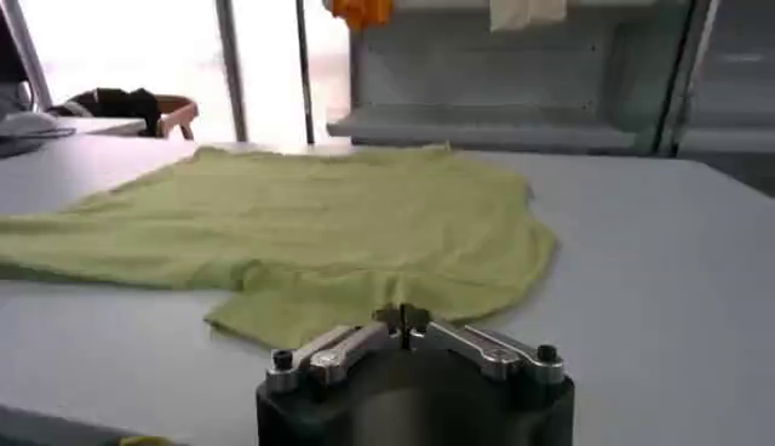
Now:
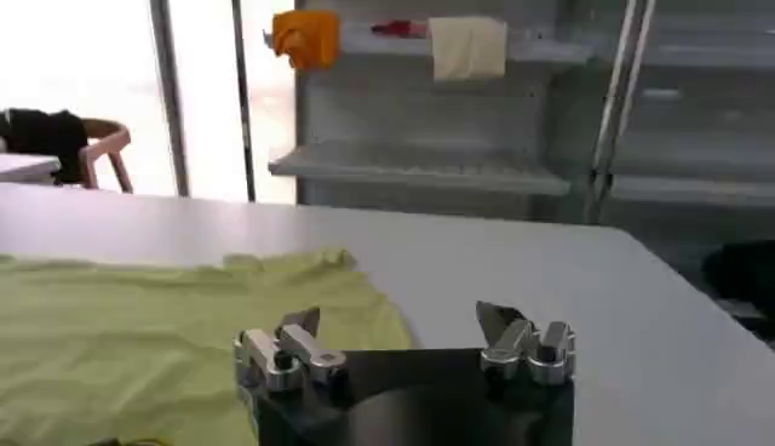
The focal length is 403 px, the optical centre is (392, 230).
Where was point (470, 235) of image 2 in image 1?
[533, 167]
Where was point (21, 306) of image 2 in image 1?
[136, 212]
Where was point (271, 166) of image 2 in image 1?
[329, 127]
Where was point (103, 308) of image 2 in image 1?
[201, 214]
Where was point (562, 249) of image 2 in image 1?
[630, 177]
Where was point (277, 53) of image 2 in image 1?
[334, 15]
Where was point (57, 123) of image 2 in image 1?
[135, 99]
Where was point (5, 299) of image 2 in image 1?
[123, 208]
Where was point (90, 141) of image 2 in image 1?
[163, 115]
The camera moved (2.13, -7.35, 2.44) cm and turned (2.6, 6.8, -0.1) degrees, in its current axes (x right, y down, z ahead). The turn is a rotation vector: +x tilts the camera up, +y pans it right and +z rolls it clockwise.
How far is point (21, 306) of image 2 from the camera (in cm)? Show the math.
Match in image 1: (136, 212)
Lens distortion: small
With the camera's turn undone = (136, 212) rotated by (-2.6, -6.8, 0.1) degrees = (63, 229)
Parallax in y = 229 - 306 = -77 px
Pixels from centre = 229 - 230 = -1 px
Depth = (focal length * move down - pixels from centre * move ahead) / parallax = (403 * (-7.35) - (-1) * 2.44) / (-77) = (-2962.05 - (-2.44)) / (-77) = -2959.61 / (-77) = 38.4 cm
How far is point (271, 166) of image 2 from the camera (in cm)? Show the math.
Match in image 1: (329, 127)
Lens distortion: small
With the camera's turn undone = (329, 127) rotated by (-2.6, -6.8, 0.1) degrees = (280, 144)
Parallax in y = 144 - 166 = -22 px
Pixels from centre = 144 - 230 = -86 px
Depth = (focal length * move down - pixels from centre * move ahead) / parallax = (403 * (-7.35) - (-86) * 2.44) / (-22) = (-2962.05 - (-209.84)) / (-22) = -2752.21 / (-22) = 125.1 cm
